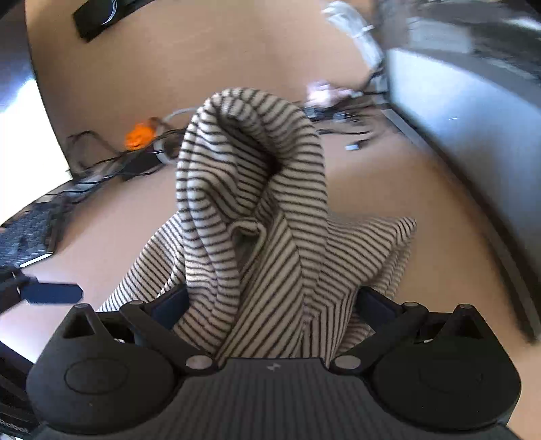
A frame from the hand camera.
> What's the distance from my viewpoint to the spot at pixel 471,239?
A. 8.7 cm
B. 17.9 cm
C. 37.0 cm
B
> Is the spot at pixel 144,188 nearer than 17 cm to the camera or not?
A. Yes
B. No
B
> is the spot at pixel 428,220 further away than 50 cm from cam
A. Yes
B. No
B
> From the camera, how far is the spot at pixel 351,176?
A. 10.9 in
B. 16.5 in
A
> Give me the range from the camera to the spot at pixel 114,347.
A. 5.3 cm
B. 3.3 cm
A
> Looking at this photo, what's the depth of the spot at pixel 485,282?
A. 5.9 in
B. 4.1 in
A
